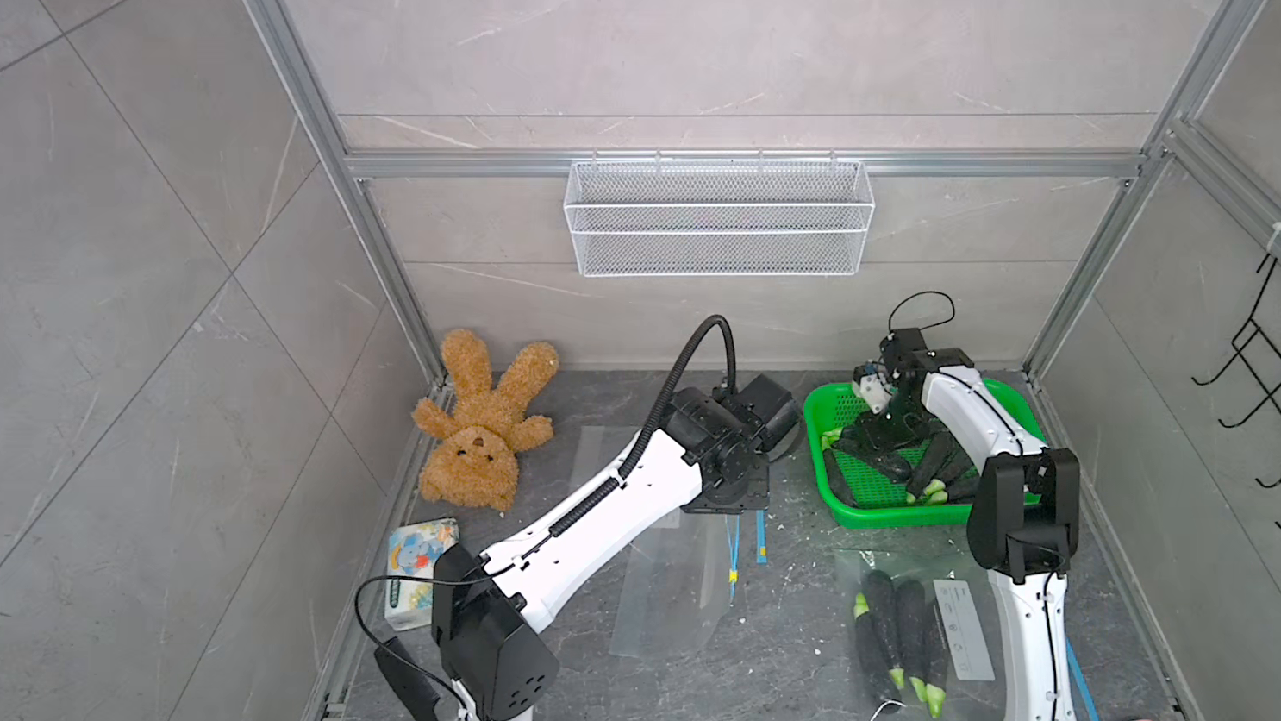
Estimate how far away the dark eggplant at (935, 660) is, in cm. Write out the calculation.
Physical span: about 15.2 cm
Edge pixels: (935, 600), (935, 719)
Span in pixels = 719 - 600 = 119 px
Focal length: about 630 px
Distance from the camera = focal length * physical span / span in pixels = 630 * 15.2 / 119 = 80.5 cm
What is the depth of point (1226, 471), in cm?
84.1
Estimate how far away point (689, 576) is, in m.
0.962
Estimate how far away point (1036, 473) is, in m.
0.672
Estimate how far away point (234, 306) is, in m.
0.746
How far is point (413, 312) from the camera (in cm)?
113.0
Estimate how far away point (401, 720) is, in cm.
82.5
